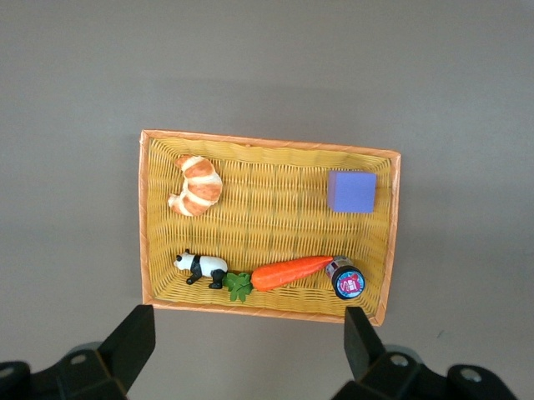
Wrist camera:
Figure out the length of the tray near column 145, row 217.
Around 39.8cm
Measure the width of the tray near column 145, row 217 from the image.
Around 27.8cm
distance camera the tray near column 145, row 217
Around 50.2cm
